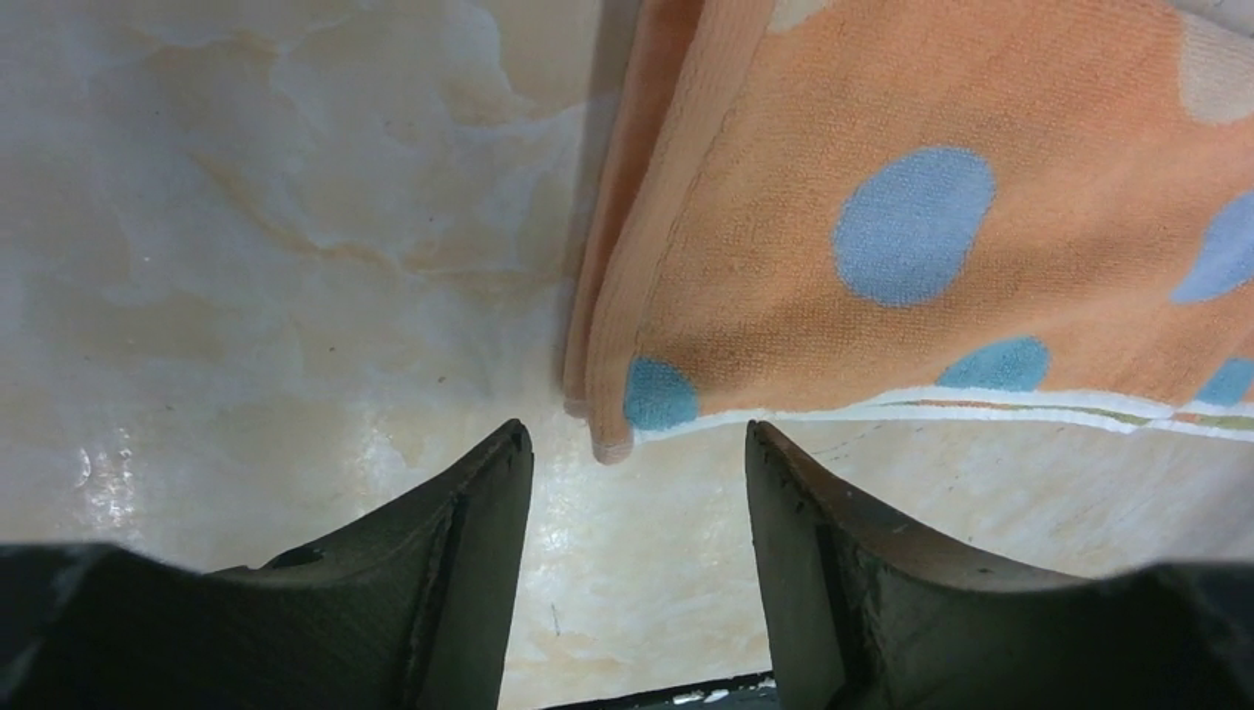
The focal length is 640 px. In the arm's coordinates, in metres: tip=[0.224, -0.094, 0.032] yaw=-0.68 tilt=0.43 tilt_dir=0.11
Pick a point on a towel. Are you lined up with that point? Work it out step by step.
Towel: at (924, 215)
Spot straight below the gripper: (616, 395)
Offset right in the picture ≈ 0.086 m
Offset up in the picture ≈ 0.038 m
Picture right, in the arm's axes = (cos(yaw), sin(yaw)) = (cos(-0.68), sin(-0.68)) = (0.778, -0.629)
Picture up, in the arm's axes = (-sin(yaw), cos(yaw)) = (0.629, 0.778)
Move = offset right × picture right + offset up × picture up = 0.086 × (0.778, -0.629) + 0.038 × (0.629, 0.778) = (0.091, -0.025) m
New position = tip + move = (0.224, -0.094) + (0.091, -0.025) = (0.315, -0.119) m
Distance to move = √(0.091² + (-0.025)²) = 0.094 m
Lined up (within 0.02 m)? 0.094 ≥ 0.02, so no
